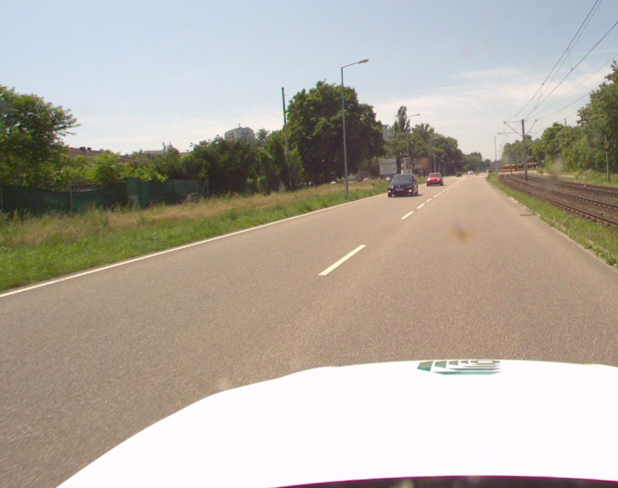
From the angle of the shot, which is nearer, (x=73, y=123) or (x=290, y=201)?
(x=73, y=123)

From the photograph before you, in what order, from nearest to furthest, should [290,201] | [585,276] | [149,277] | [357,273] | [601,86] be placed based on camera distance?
[585,276]
[357,273]
[149,277]
[290,201]
[601,86]

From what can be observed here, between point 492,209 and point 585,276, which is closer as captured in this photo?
point 585,276

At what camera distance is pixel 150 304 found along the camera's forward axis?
23.7 ft

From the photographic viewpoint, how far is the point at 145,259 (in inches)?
451

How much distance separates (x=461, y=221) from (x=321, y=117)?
5903 cm

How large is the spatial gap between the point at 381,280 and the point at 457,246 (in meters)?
3.29

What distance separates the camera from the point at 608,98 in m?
45.1

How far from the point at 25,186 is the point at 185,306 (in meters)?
24.7

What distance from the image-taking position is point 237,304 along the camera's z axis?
6832mm

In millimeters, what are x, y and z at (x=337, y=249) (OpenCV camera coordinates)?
(643, 108, 10673)

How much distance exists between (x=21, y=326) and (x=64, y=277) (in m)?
3.43

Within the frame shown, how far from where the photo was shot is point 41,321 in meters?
6.82

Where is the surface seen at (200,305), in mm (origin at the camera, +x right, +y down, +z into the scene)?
(-1190, 684, 6905)

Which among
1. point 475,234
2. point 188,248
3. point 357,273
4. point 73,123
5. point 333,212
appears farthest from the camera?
point 73,123

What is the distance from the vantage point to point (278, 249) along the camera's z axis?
37.4ft

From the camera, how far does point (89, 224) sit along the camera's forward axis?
56.7 ft

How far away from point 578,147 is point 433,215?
208ft

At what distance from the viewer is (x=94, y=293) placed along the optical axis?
8.37 meters

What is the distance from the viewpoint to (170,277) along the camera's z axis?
9.00 metres

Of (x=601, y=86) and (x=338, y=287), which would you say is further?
(x=601, y=86)

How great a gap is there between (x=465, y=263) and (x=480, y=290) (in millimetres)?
2067

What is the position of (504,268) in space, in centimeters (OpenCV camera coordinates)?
(300, 43, 750)
